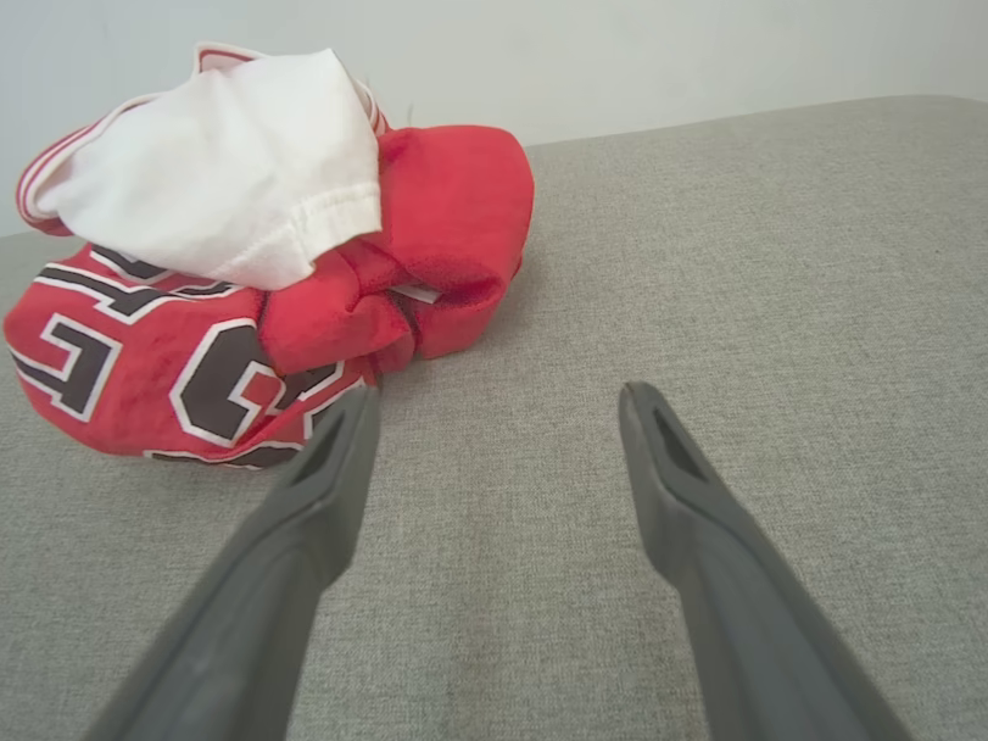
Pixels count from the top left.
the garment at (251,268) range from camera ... 20 cm
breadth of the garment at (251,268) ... 10 cm
